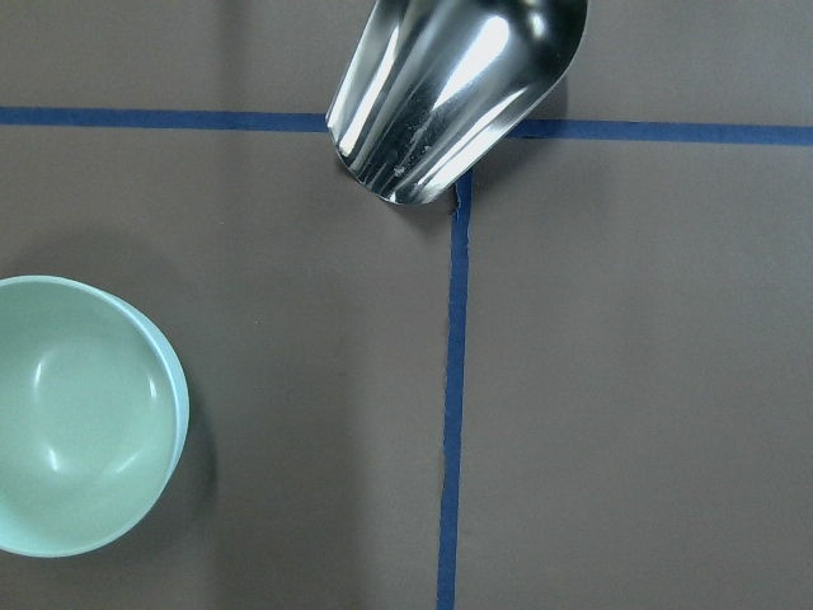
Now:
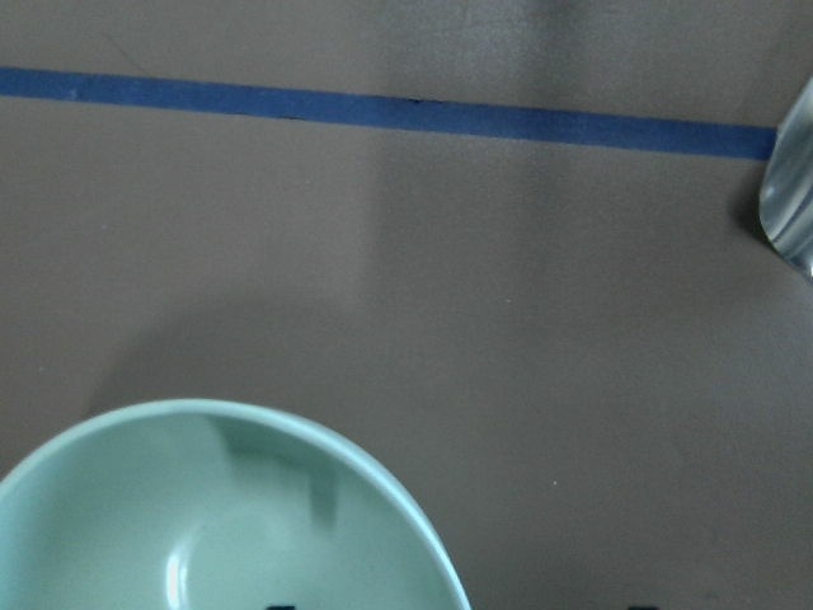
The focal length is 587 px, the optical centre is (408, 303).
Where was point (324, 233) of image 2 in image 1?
[113, 192]
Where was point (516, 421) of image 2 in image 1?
[232, 291]
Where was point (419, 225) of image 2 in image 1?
[167, 183]
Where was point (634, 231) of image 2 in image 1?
[286, 178]
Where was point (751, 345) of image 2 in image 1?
[353, 237]
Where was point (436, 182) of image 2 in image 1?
[174, 158]
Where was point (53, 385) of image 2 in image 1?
out of view
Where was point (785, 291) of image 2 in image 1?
[369, 206]
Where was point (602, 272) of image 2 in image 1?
[271, 203]
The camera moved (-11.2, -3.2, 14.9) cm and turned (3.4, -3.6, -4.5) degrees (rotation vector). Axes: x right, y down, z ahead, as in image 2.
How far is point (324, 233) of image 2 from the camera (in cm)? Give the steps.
In image 1: (113, 192)
Lens distortion: small
Corrected for the turn = (113, 192) rotated by (-3.4, 3.6, 4.5) degrees = (168, 210)
Parallax in x = 168 - 324 = -156 px
Pixels from centre = 168 - 408 = -240 px
Depth = (focal length * move right - pixels from centre * move ahead) / parallax = (587 * (-11.2) - (-240) * 14.9) / (-156) = (-6574.4 - (-3576)) / (-156) = -2998.4 / (-156) = 19.2 cm
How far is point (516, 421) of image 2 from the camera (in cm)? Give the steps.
In image 1: (232, 291)
Lens distortion: small
Corrected for the turn = (232, 291) rotated by (-3.4, 3.6, 4.5) degrees = (272, 314)
Parallax in x = 272 - 516 = -244 px
Pixels from centre = 272 - 408 = -136 px
Depth = (focal length * move right - pixels from centre * move ahead) / parallax = (587 * (-11.2) - (-136) * 14.9) / (-244) = (-6574.4 - (-2026.4)) / (-244) = -4548 / (-244) = 18.6 cm
